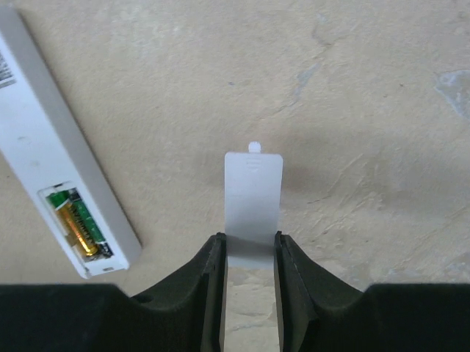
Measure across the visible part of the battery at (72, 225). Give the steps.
True size ≈ 4.2 cm
Endpoints: (55, 192), (89, 256)
Apparent size = √((89 − 55)² + (256 − 192)²) = 72 px
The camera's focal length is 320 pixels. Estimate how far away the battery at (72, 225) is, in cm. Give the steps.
Distance = focal length × true size ÷ apparent size = 320 × 4.2 ÷ 72 = 18.7 cm
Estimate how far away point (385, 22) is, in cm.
14.7
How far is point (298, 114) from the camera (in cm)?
16.7
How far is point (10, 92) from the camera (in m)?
0.152
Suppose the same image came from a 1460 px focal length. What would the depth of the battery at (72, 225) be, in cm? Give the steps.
Distance = focal length × true size ÷ apparent size = 1460 × 4.2 ÷ 72 = 85.2 cm
